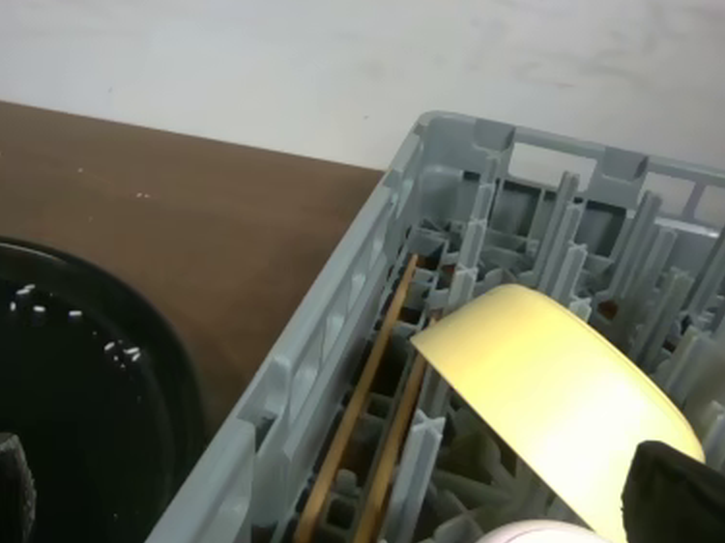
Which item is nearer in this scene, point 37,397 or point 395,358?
point 37,397

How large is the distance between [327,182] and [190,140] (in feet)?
0.510

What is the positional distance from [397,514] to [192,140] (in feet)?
1.525

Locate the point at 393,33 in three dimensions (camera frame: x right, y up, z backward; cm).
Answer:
(2.7, 21.6, -56.2)

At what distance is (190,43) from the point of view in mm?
586

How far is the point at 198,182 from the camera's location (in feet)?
1.797

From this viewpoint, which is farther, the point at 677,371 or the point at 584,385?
the point at 677,371

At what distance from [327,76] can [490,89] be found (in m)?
0.152

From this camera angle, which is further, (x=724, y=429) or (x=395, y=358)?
(x=395, y=358)

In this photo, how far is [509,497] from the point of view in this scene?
29.4 cm

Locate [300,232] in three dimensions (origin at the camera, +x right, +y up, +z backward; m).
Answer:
(-0.050, 0.031, -0.502)

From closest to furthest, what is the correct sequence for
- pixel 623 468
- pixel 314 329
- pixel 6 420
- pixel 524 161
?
pixel 623 468 → pixel 314 329 → pixel 6 420 → pixel 524 161

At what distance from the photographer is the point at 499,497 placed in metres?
0.295

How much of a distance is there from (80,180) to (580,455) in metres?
0.461

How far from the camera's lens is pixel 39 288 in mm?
379

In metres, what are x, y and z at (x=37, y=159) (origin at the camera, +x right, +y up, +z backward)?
(-0.292, 0.101, -0.540)

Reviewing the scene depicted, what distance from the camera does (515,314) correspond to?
9.45 inches

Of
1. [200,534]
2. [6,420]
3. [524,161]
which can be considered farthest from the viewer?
[524,161]

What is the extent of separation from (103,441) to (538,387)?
20.3cm

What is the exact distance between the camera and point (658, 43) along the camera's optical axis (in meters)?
0.542

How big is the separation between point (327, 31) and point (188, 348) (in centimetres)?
34.2

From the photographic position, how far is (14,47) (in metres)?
0.607

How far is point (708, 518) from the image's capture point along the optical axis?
0.079 meters
